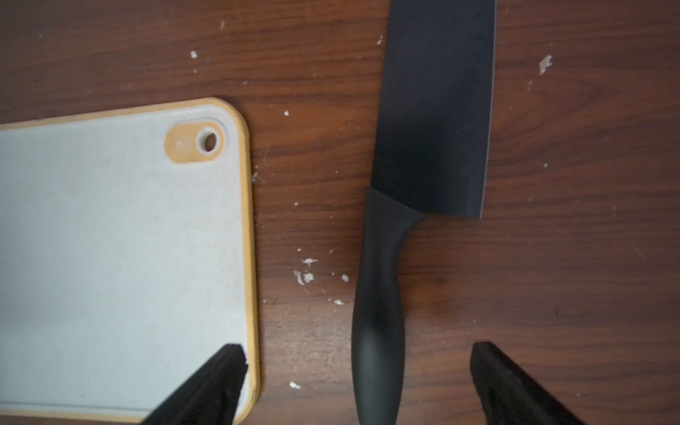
Q1. How far into the scene is the knife at (423, 128), counting from the camera? In inches, please. Reply in plain English.
A1. That's 5.9 inches.

Q2. How far would I have to move to get from the spot at pixel (351, 148) to the knife at (423, 128) in a straight line? In inches, please. Reply in plain English.
A2. About 1.8 inches, straight-line.

Q3. What's the depth to the spot at pixel (163, 89)? In inches, please. Reply in plain English.
A3. About 6.9 inches.

